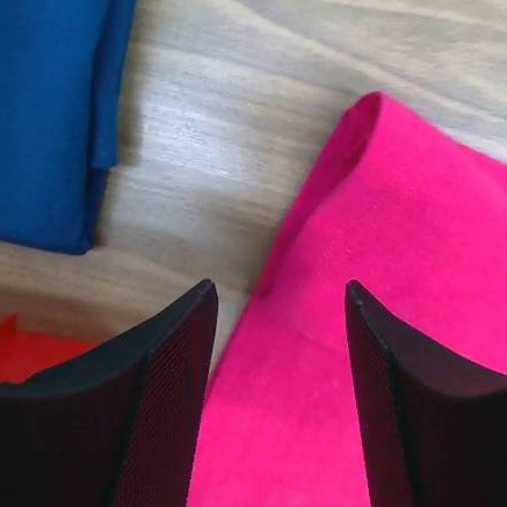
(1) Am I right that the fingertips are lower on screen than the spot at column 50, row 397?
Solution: No.
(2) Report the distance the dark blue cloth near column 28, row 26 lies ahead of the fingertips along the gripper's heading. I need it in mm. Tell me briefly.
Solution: 57 millimetres.
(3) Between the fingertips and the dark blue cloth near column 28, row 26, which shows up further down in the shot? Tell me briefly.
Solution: The fingertips are further down in the shot.
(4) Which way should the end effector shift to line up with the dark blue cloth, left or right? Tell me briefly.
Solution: The answer is left.
